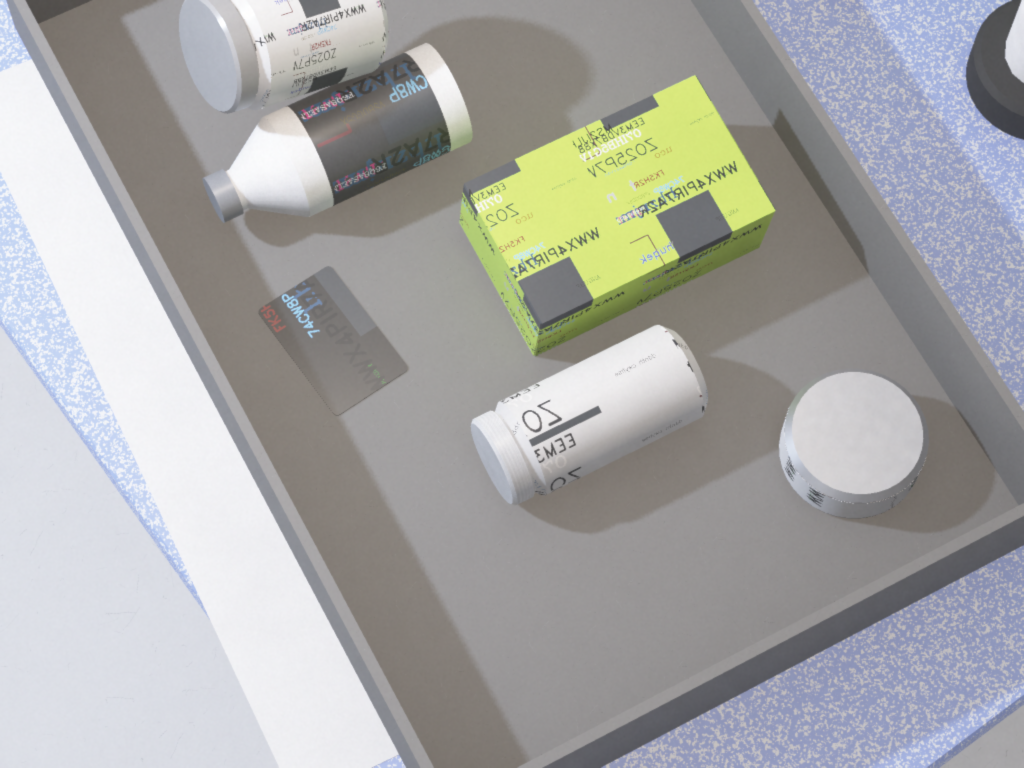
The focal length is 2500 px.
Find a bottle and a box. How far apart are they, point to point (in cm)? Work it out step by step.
Bottle: at (346, 139), depth ≈ 150.4 cm
Box: at (615, 215), depth ≈ 148.4 cm
Difference across the image ≈ 16.7 cm
Depth difference = 150.4 − 148.4 = 2.0 cm
Total distance = √(difference across the image² + depth difference²) = √(16.7² + 2.0²) = 16.8 cm
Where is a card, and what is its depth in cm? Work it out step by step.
Position in the image: (333, 340)
Edges: (298, 365), (367, 314)
Size in pixels = √((367 − 298)² + (365 − 314)²) = 86 px
True size ≈ 5.3 cm
Depth = focal length × true size ÷ size in pixels = 2500 × 5.3 ÷ 86 = 154.1 cm
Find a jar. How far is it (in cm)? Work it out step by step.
Position in the image: (278, 47)
Edges: (184, 57), (383, 57)
Size in pixels = 383 − 184 = 199 px
True size ≈ 11.8 cm
Depth = focal length × true size ÷ size in pixels = 2500 × 11.8 ÷ 199 = 148.2 cm
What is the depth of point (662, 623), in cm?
145.5
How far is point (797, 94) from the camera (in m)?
1.518
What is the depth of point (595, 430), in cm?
144.2
